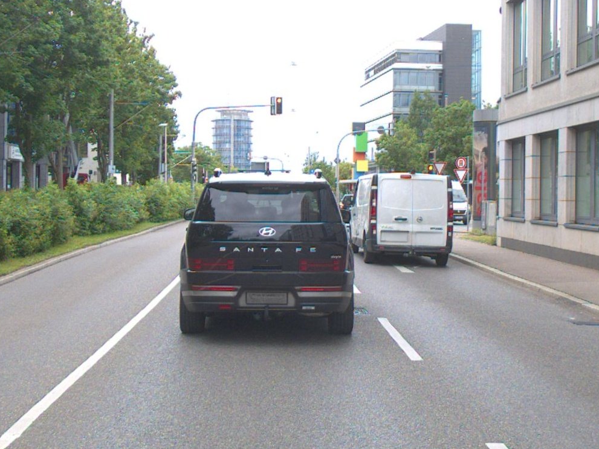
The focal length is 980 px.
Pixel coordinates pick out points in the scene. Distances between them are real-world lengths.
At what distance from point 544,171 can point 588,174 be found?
274 centimetres

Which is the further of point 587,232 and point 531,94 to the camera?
point 531,94

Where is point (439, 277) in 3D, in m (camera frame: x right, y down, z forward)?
(2.62, 0.95, 18.43)

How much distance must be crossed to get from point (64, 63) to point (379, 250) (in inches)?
1156

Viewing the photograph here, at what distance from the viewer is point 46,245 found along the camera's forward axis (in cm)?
2264

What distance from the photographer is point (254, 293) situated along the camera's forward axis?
31.7 ft

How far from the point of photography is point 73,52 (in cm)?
4295

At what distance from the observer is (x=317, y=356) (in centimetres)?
933

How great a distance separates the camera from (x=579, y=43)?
20897mm

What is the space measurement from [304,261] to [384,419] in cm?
299

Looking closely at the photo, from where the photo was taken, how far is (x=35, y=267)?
19.5 m

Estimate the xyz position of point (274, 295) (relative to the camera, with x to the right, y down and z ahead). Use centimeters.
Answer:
(-24, 66, 956)

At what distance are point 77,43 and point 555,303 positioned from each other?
3248 cm

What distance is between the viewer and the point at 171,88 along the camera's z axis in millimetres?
74387

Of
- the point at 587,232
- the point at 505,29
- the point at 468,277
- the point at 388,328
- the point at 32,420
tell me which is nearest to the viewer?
the point at 32,420

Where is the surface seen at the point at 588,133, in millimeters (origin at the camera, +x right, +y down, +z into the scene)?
(6190, -1871, 20914)

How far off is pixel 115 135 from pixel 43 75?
27296 mm

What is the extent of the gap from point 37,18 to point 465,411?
3438 cm

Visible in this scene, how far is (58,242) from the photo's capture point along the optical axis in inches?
968

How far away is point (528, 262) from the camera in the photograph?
20.9 m

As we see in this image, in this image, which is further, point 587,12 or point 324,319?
point 587,12

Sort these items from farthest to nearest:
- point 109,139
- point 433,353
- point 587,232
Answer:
point 109,139 > point 587,232 > point 433,353

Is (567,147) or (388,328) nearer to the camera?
(388,328)
